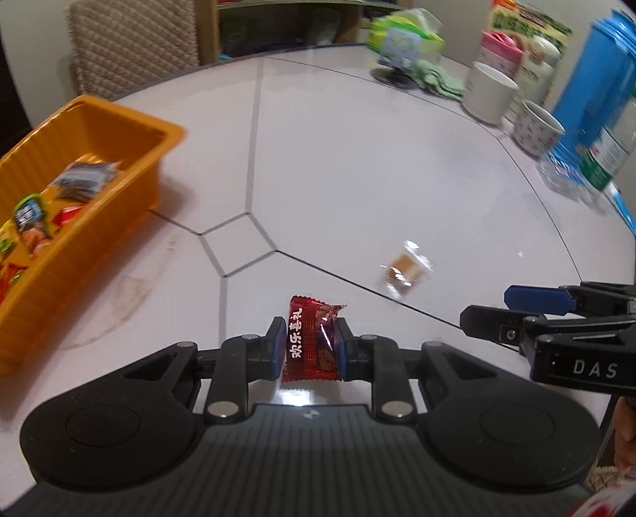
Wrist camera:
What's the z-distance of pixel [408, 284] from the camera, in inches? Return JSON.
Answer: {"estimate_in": 8.4}
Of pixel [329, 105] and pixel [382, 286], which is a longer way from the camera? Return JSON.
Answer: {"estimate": "pixel [329, 105]"}
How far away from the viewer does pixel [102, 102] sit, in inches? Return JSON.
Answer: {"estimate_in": 8.4}
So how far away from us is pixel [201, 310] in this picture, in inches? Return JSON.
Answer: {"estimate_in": 7.6}
